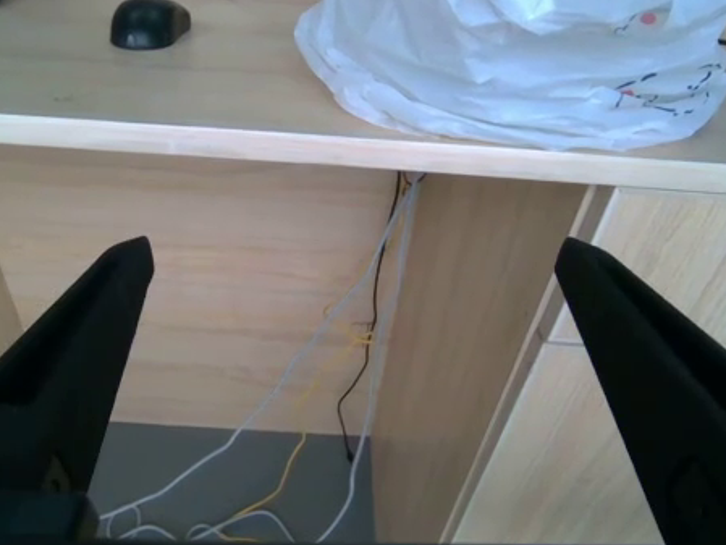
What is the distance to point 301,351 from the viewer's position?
1.006m

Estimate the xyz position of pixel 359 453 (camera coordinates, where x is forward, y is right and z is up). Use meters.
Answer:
(1.124, -0.012, -0.391)

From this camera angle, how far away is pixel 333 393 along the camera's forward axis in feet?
3.512

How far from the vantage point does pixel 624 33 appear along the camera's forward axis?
252mm

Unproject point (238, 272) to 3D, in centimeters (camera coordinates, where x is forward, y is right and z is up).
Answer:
(89.8, -22.2, 0.0)

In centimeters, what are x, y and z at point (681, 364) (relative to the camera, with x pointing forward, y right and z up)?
(9.6, 5.5, -1.6)

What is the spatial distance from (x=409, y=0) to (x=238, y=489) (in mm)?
1020

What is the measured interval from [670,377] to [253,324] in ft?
3.024

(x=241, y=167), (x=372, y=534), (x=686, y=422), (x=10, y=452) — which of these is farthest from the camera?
(x=372, y=534)

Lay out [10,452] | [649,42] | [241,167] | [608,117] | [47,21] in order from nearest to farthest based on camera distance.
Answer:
[10,452] < [649,42] < [608,117] < [47,21] < [241,167]

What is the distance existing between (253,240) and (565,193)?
0.587 m

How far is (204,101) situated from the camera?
0.318 meters

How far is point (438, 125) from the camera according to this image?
292 mm

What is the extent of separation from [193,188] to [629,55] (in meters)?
0.664

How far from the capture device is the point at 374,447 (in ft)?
3.499

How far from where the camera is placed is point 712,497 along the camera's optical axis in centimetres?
8.2

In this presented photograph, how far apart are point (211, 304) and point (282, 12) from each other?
0.576 metres

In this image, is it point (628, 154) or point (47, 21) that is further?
point (47, 21)

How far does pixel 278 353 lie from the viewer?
101.5 centimetres

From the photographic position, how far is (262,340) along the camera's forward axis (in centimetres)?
99.5

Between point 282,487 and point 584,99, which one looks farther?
point 282,487

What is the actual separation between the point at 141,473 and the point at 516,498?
845mm

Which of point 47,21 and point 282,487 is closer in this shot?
point 47,21
